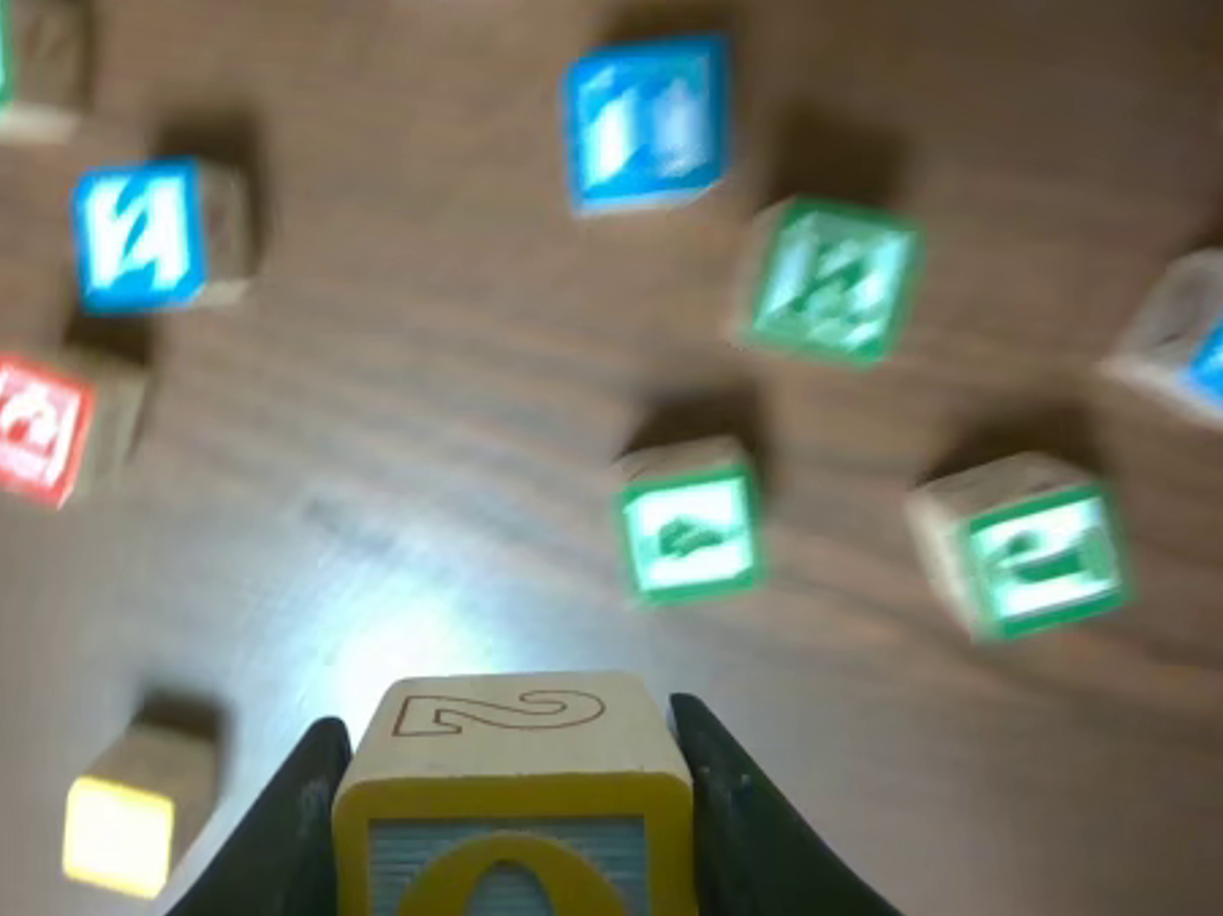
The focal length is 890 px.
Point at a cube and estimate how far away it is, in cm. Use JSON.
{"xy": [645, 91], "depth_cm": 18.4}
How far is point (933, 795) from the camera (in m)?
0.24
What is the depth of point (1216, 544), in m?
0.22
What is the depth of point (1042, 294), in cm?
20.9
